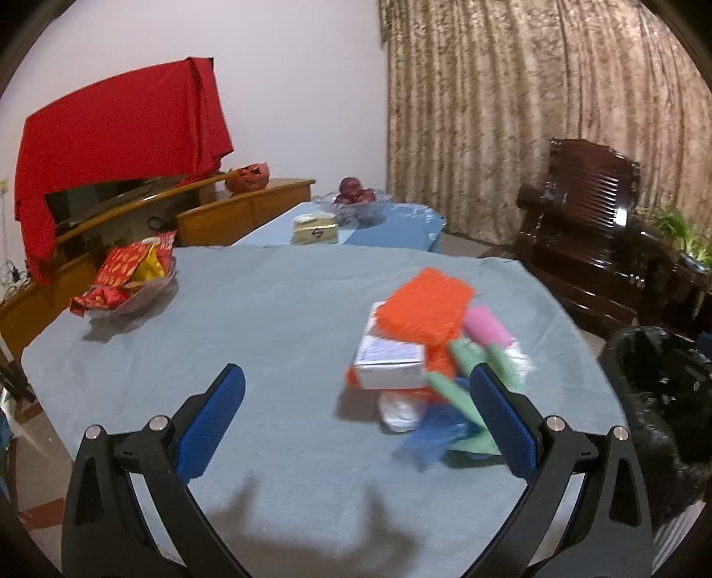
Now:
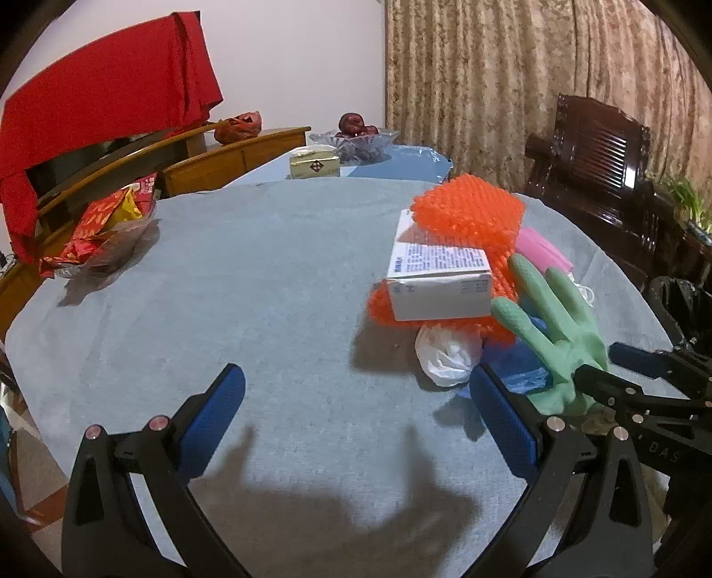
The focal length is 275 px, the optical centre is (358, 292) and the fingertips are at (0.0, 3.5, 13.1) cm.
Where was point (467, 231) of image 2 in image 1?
[413, 329]
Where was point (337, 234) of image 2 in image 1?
[328, 305]
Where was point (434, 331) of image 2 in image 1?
[390, 393]
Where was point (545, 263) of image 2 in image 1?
[486, 340]
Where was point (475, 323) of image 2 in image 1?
[418, 391]
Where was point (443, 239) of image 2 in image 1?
[396, 335]
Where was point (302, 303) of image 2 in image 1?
[297, 366]
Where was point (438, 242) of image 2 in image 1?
[392, 337]
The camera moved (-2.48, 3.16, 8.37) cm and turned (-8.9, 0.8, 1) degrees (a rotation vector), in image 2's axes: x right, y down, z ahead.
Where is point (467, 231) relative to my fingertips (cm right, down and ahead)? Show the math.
Match in image 1: (413, 329)
Lens distortion: too large to triangulate
Depth by eye ≈ 14.2 cm
Right of the camera ≈ 6.1 cm
Down from the camera ≈ -3.4 cm
From the fingertips = (right, down, depth) - fingertips = (6.1, -3.4, 14.2) - (0.0, 3.5, 13.1) = (6.1, -6.9, 1.1) cm
Between the fingers? no
